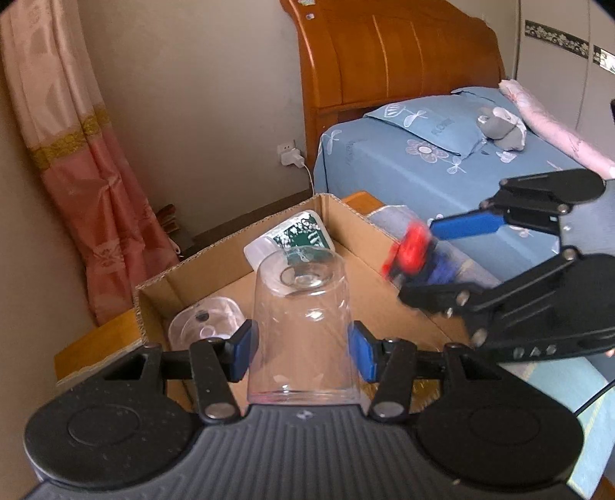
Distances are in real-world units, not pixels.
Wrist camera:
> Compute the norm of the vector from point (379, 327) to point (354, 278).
Straight line: 0.070 m.
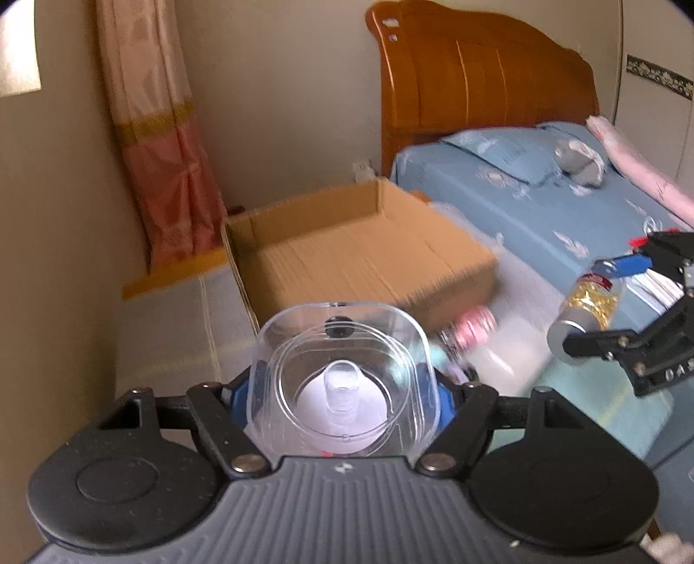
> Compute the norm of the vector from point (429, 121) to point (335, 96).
Straight line: 0.371 m.
